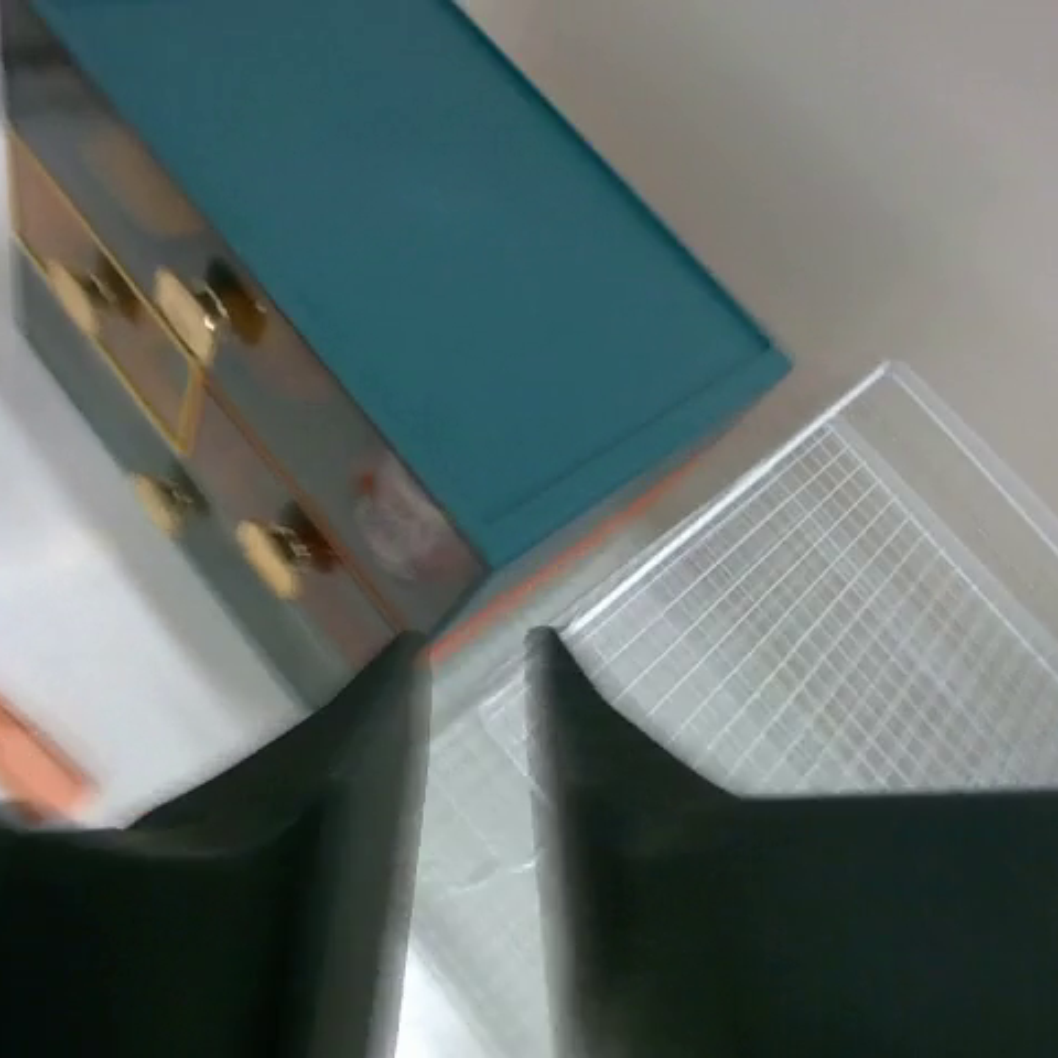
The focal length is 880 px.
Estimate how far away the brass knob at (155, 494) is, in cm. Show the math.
Physical size ≈ 3.7 cm
Opposite edges: (133, 476), (186, 519)
Apparent size = √((186 − 133)² + (519 − 476)²) = 68 px
Distance = focal length × physical size ÷ apparent size = 880 × 3.7 ÷ 68 = 47.9 cm
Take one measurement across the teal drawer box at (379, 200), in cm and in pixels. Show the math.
Physical size ≈ 25.9 cm
Opposite edges: (164, 404), (516, 71)
Apparent size = √((516 − 164)² + (404 − 71)²) = 485 px
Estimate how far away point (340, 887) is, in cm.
8.2
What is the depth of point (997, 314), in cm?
42.7
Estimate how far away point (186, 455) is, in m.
0.440
